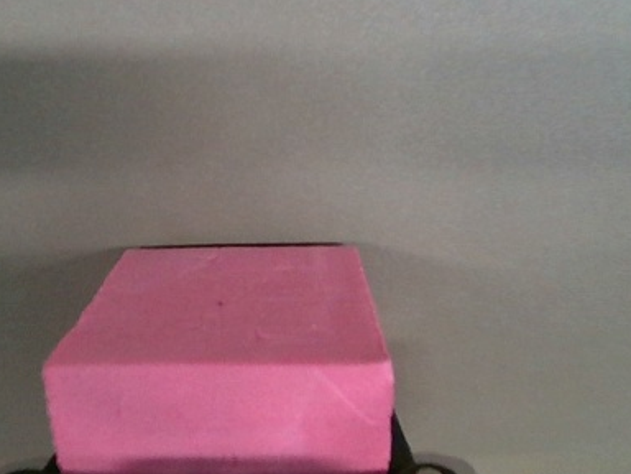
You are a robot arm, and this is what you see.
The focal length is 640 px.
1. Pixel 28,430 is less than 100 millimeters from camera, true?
No.
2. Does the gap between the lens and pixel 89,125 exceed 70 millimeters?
Yes.
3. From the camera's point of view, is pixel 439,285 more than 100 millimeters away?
Yes.
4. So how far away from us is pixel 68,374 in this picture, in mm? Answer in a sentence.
The camera is separated from pixel 68,374 by 106 millimeters.
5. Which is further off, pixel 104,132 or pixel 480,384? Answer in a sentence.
For pixel 104,132 versus pixel 480,384, the deeper object is pixel 480,384.
